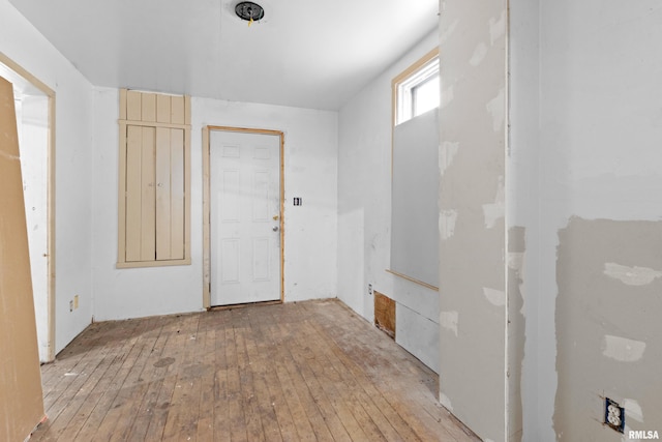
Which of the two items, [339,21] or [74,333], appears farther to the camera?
[74,333]

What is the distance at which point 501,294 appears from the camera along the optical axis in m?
1.64

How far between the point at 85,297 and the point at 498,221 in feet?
12.5

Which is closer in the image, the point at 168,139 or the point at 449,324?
the point at 449,324

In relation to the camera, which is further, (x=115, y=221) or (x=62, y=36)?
(x=115, y=221)

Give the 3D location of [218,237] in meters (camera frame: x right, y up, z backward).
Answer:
(-1.35, -0.20, -4.06)

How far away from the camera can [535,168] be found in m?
1.66

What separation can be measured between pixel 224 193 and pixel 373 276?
203 cm

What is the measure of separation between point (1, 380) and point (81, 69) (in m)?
2.78

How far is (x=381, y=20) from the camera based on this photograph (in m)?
2.38

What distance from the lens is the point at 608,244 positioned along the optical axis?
1.37 metres

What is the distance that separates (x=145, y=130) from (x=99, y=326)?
6.94 ft

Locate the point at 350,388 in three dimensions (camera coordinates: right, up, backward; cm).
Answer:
(13, -112, -227)

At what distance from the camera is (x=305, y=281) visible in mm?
4422

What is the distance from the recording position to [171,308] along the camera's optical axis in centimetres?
385

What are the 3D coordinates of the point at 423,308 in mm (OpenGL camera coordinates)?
(737, -700, -2693)

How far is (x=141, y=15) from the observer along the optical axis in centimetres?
232

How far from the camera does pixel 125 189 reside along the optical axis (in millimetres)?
3682

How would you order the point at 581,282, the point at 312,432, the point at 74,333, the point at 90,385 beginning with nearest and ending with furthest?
the point at 581,282 < the point at 312,432 < the point at 90,385 < the point at 74,333

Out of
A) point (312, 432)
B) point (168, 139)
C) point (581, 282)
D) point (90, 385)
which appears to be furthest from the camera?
point (168, 139)

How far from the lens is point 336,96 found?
13.0 feet

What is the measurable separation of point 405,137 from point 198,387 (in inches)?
95.4

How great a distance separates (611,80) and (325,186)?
3351mm
